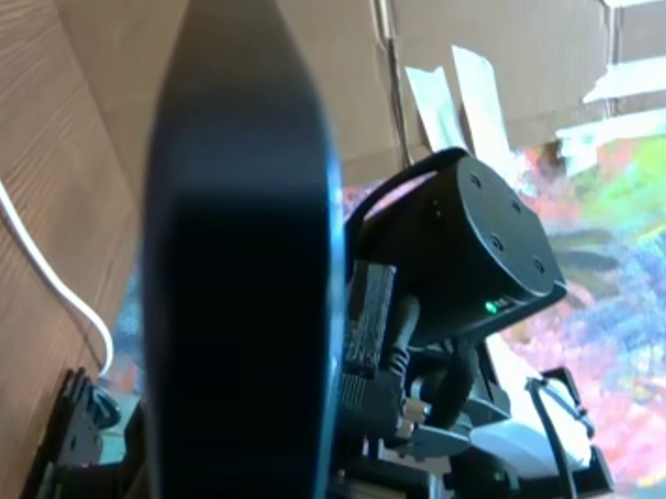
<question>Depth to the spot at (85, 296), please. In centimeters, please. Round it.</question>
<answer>about 70 cm</answer>
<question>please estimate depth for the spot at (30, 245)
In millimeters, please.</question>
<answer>about 580 mm</answer>
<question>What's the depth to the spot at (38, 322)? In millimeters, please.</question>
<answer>about 578 mm</answer>
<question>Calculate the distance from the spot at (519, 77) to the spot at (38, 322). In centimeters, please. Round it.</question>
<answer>about 73 cm</answer>
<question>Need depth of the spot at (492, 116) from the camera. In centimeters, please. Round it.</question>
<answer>about 95 cm</answer>
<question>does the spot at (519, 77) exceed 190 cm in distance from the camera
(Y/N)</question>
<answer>N</answer>
